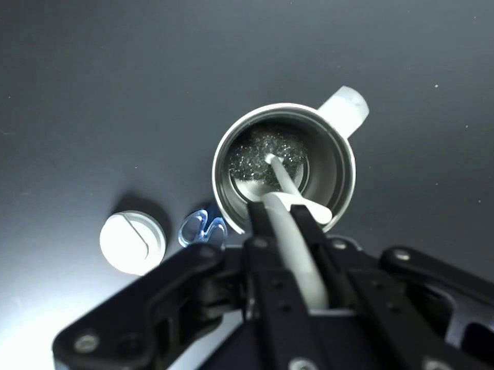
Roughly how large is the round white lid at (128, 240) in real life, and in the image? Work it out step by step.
True span ≈ 8.6 cm
Edge pixels: (100, 236), (165, 247)
Span in the image = √((165 − 100)² + (247 − 236)²) = 66 px
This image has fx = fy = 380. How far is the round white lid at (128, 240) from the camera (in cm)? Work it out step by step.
Depth = focal length × true span / span in the image = 380 × 8.6 / 66 = 49.5 cm
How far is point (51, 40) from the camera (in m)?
0.441
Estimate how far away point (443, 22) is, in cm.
40.1
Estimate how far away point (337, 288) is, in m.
0.109
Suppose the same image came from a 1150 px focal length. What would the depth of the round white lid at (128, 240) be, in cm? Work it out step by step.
Depth = focal length × true span / span in the image = 1150 × 8.6 / 66 = 149.8 cm
